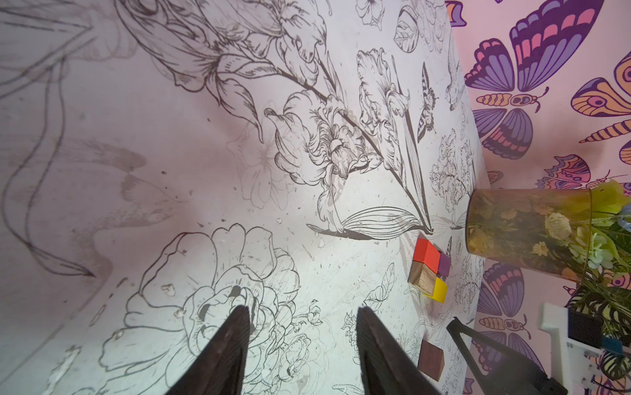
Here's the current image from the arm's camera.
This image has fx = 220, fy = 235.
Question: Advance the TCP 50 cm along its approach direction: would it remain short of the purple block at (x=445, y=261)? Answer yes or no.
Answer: No.

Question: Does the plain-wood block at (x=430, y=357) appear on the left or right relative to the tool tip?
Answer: The plain-wood block at (x=430, y=357)? right.

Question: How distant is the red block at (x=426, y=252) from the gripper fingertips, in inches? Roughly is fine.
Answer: Something like 10 in.

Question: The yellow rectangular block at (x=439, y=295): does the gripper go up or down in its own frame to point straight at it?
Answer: Shift down.

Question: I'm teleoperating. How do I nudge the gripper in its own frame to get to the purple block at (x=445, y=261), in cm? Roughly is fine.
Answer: It's 23 cm to the right, 17 cm down and 21 cm forward in the gripper's frame.

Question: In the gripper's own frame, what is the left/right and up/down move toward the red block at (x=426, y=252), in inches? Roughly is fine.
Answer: To center the red block at (x=426, y=252) on the tool axis, the gripper moves 6 in to the right and 5 in down.

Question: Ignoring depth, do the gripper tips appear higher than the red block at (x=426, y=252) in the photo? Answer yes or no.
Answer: No.

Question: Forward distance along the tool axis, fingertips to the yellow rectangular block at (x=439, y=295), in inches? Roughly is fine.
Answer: Roughly 7 in ahead of the tips.

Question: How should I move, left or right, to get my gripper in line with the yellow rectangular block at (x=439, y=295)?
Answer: That's right.

